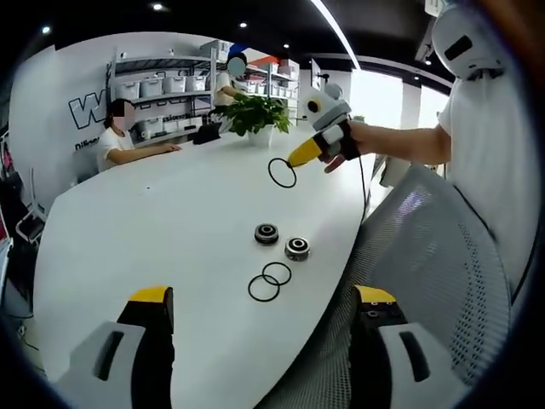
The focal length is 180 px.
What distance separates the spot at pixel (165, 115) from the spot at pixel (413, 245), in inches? approximately 123.5in
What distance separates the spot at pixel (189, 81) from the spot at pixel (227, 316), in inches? approximately 104.7in
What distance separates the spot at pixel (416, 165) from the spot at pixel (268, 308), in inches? approximately 14.2in
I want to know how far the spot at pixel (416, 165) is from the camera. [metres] approximately 0.258m
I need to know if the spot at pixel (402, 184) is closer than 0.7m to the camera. yes
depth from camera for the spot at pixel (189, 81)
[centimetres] approximately 182.7cm
